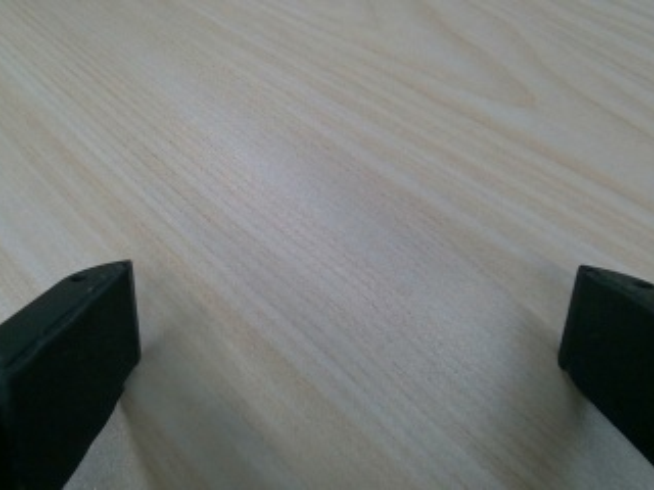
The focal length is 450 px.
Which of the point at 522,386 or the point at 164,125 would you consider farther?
the point at 164,125

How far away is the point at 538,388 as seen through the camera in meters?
0.098

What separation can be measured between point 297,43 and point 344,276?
8.2 centimetres

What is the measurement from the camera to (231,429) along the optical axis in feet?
0.300

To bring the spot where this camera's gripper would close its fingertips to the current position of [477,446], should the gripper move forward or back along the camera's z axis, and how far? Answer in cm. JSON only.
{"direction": "back", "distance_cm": 2.0}

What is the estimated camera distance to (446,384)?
0.320 ft

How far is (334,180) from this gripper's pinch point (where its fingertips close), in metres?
0.025

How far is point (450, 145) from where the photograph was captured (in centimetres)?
12.7

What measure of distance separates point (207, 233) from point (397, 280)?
1.91 inches

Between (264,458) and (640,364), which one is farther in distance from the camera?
(264,458)

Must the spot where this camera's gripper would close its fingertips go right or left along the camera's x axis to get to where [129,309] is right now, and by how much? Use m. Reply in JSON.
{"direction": "left", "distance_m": 0.037}

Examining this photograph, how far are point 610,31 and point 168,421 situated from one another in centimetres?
17.7

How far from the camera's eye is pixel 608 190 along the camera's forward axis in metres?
0.122

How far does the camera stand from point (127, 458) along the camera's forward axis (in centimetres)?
8.8

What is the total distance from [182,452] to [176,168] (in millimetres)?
72

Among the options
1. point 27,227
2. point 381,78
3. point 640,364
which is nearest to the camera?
point 640,364

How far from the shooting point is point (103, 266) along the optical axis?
0.076m

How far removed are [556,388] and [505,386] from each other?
11mm

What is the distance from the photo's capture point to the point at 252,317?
0.336 ft

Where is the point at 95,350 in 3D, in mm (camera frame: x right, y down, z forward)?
(-35, 16, 65)

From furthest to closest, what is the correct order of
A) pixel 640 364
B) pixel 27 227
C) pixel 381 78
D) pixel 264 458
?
pixel 381 78 > pixel 27 227 > pixel 264 458 > pixel 640 364

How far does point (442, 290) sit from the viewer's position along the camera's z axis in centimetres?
10.7

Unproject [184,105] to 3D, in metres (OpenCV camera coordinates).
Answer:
(-0.042, -0.042, 0.130)

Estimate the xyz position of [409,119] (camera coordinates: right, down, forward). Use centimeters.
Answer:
(2.4, -3.7, 13.1)

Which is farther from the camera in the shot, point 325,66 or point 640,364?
point 325,66

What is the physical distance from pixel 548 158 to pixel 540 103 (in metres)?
0.021

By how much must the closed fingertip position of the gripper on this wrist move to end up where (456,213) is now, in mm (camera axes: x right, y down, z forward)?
(31, -15, 4)
